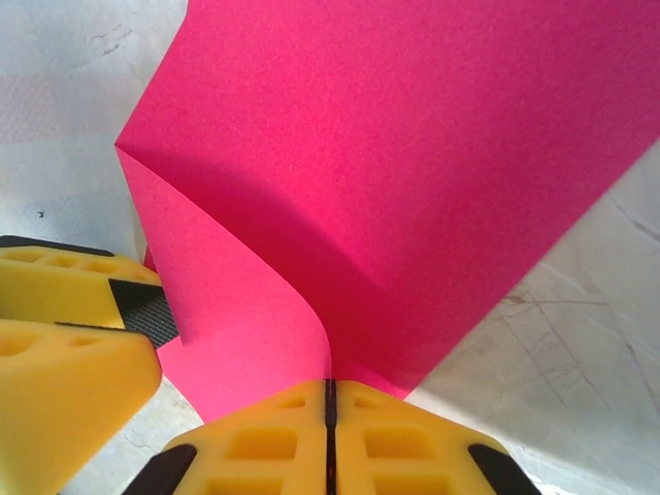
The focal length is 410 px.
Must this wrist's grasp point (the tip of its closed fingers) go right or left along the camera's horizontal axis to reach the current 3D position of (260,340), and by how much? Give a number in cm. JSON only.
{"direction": "left", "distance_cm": 1.9}

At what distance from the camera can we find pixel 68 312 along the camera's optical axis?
125 mm

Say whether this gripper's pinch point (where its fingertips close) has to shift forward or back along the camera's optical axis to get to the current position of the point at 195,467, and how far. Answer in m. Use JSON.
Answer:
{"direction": "back", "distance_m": 0.035}

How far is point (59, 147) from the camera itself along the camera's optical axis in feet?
0.500

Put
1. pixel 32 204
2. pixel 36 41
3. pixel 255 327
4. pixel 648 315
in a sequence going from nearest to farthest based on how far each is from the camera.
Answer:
pixel 648 315
pixel 255 327
pixel 36 41
pixel 32 204

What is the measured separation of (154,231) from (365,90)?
0.077 metres

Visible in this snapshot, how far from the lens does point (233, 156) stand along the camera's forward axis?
0.101 metres

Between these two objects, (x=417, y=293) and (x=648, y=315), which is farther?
(x=417, y=293)

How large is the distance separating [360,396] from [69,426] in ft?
0.198

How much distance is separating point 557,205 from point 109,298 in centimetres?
12.3

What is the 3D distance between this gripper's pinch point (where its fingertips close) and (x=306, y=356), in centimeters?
1.6

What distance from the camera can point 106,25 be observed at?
0.114 meters

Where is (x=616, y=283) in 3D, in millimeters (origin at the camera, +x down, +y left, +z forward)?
(6, -48, 67)

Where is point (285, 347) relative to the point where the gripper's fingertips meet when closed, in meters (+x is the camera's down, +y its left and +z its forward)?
(-0.009, 0.012, 0.016)

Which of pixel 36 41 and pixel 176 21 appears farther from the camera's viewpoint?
pixel 36 41

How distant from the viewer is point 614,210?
0.209 ft

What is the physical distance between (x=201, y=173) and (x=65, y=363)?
0.055 meters

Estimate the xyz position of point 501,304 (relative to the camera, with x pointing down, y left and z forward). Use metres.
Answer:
(0.011, -0.034, 0.079)

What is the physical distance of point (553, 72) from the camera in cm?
6.2

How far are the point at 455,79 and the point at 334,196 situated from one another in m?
0.033

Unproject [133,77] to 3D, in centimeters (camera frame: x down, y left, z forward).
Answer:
(-4.9, 5.5, 11.6)

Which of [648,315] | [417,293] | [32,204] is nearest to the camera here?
[648,315]

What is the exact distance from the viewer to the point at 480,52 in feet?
0.217

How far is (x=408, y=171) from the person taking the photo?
0.259 feet

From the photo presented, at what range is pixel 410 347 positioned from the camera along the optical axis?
0.092 meters

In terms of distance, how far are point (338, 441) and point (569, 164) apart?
0.190ft

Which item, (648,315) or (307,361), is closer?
(648,315)
